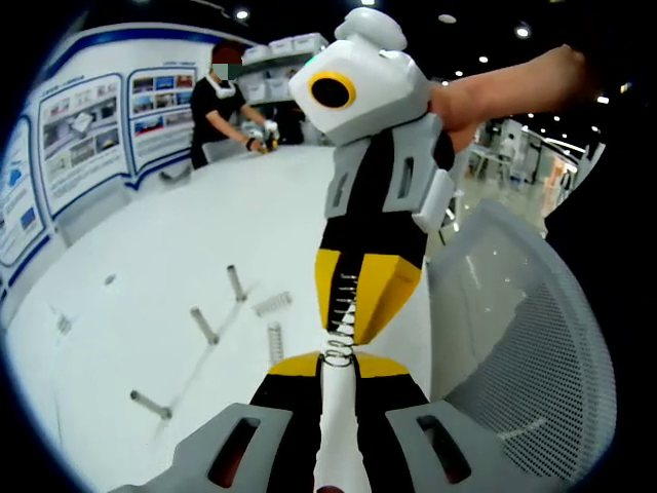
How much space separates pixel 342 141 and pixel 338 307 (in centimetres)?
11.4

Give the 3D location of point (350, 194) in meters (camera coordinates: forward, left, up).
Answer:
(0.131, -0.011, 0.035)

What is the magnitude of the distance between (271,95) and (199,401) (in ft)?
9.126

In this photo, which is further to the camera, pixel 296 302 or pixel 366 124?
pixel 296 302

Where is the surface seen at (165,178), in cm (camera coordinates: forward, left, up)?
(74.7, 76.7, 33.9)

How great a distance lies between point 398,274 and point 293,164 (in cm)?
101.5

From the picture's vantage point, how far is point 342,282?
119 mm

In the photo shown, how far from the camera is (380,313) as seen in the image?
0.100m

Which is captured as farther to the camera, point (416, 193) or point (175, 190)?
point (175, 190)

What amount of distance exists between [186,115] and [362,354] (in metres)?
2.834

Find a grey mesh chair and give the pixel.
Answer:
(513, 339)

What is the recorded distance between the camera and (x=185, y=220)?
1.617 feet

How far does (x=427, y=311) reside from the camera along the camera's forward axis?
10.78 inches

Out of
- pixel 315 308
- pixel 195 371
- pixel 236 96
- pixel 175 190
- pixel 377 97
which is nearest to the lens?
pixel 377 97

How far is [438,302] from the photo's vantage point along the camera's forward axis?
0.962 feet

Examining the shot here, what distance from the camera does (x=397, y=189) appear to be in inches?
4.12

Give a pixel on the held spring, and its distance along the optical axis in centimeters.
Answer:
(346, 312), 11.3 centimeters

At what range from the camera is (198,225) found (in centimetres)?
46.7

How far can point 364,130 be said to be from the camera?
0.414 ft
